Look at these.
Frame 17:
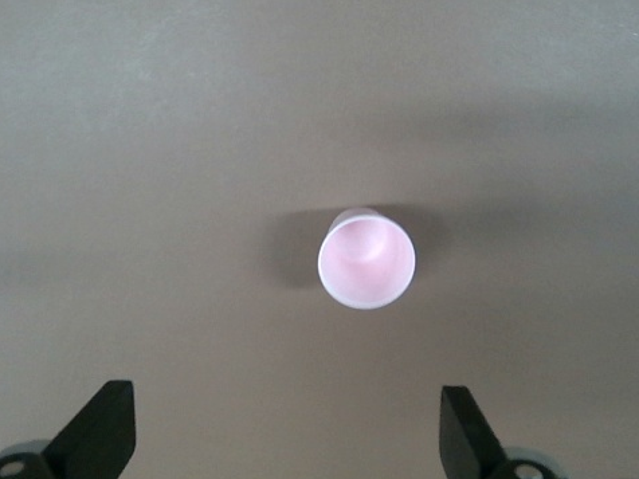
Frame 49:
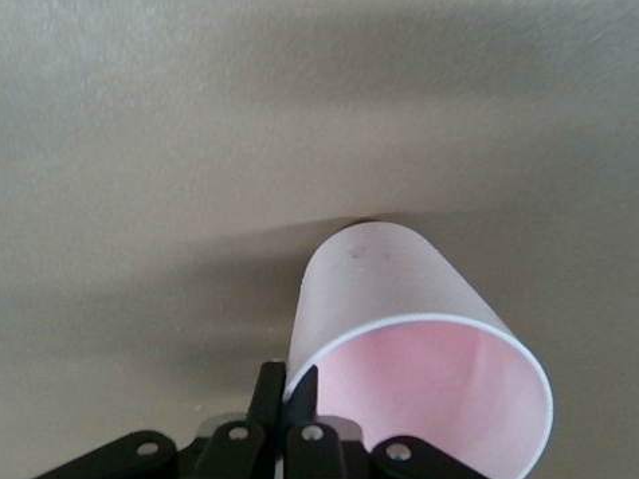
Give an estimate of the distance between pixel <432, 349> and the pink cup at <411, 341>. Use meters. 0.011
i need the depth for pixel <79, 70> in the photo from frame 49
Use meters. 0.187
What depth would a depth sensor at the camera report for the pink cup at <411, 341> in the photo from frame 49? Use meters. 0.204
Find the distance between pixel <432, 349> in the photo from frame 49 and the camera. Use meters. 0.195
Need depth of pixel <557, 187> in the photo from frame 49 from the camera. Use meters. 0.214
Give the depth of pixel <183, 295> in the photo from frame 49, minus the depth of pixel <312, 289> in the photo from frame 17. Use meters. -0.288
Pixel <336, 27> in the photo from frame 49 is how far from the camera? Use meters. 0.186
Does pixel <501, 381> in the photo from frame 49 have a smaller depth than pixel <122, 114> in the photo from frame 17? yes
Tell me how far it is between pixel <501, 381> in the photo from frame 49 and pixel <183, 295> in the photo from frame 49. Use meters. 0.132
